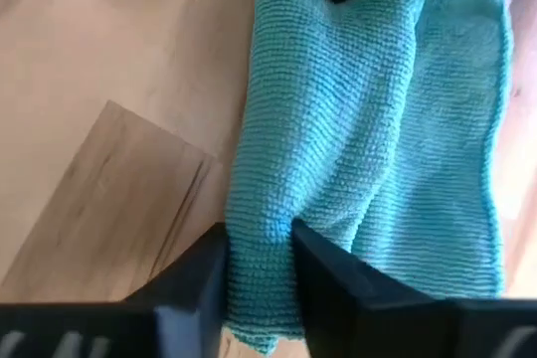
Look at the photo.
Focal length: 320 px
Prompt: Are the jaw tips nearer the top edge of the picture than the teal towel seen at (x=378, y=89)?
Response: No.

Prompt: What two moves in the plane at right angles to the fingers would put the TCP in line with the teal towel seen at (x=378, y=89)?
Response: 1.7 inches to the right and 1.8 inches up, then it's aligned.

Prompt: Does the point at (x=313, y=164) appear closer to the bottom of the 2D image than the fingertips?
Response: No.

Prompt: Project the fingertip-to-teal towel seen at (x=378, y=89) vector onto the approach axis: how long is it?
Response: 0.7 inches in the pointing direction.

